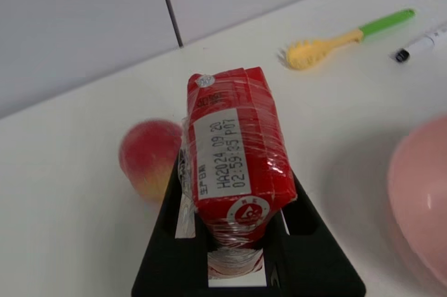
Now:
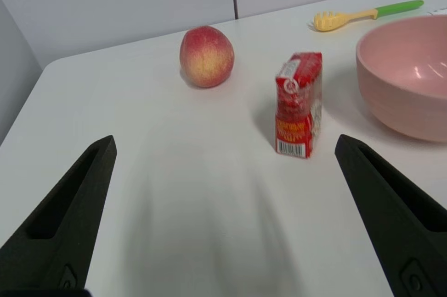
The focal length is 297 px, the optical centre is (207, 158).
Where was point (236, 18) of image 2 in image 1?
[180, 46]
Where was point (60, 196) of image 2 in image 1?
on the gripper
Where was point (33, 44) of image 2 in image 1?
out of view
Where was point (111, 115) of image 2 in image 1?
[43, 262]
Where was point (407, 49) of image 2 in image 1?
[436, 150]
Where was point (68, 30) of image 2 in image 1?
out of view
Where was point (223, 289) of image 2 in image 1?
out of view
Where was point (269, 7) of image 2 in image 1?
[221, 23]
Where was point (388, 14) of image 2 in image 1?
[375, 33]
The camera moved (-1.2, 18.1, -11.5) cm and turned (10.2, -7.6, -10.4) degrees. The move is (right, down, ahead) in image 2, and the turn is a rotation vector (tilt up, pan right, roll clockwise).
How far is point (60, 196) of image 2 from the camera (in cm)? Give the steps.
Match in image 1: it moves with the camera, so can't triangulate
Depth by eye ≈ 8.6 cm
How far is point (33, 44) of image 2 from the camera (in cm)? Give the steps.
Match in image 1: out of view, so can't triangulate
Depth by eye ≈ 55.1 cm
